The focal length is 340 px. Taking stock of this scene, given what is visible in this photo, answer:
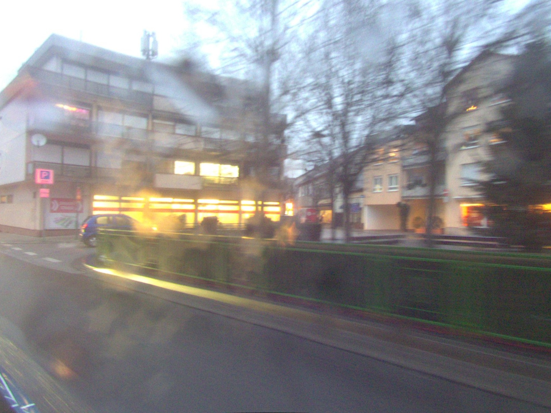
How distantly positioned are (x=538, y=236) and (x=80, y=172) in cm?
2595

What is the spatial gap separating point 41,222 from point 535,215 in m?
26.2

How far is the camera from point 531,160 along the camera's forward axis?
9731 mm

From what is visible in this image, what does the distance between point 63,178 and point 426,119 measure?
73.6ft

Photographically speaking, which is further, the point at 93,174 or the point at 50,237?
the point at 93,174

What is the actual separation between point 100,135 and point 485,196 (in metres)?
24.5

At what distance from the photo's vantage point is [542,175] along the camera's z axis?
9.66 metres

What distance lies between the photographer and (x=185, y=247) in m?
7.22

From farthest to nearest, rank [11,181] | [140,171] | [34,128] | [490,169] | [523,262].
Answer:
[140,171] > [11,181] > [34,128] > [490,169] > [523,262]

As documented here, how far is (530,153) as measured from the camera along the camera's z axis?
33.8 feet

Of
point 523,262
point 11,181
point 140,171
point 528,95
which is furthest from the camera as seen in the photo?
point 140,171

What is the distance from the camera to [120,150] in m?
25.8

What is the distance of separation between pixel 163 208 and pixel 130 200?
2601 millimetres

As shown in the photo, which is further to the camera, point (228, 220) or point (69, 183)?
point (228, 220)

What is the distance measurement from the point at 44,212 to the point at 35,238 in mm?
1851

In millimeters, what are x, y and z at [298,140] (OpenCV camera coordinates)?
(774, -2132, 11419)

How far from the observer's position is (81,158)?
24319 mm

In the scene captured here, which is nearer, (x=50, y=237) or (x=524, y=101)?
(x=524, y=101)

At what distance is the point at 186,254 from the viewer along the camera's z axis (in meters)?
7.13

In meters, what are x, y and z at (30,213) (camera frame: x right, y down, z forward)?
(-17.35, 0.51, 24.10)

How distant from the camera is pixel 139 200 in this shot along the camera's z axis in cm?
2694

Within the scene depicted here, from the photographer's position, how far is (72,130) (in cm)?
2013

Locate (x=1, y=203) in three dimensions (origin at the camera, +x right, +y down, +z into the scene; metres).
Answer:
(-24.33, -0.23, 30.31)
